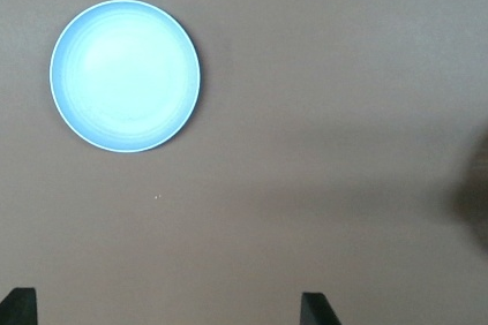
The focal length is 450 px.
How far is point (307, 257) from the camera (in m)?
0.643
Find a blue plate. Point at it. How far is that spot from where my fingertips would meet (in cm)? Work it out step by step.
Where the fingertips would meet: at (169, 317), depth ≈ 16.4 cm
Blue plate: at (126, 75), depth ≈ 60.5 cm
Ahead = object depth − fingertip depth = 60.5 − 16.4 = 44.1 cm
Right of the fingertips ≈ -8.6 cm
Down from the fingertips ≈ -16.2 cm
Total distance = √(ahead² + right² + down²) = √(44.1² + (-8.6)² + (-16.2)²) = 47.8 cm
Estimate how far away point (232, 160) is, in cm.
62.4
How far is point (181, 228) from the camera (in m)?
0.643
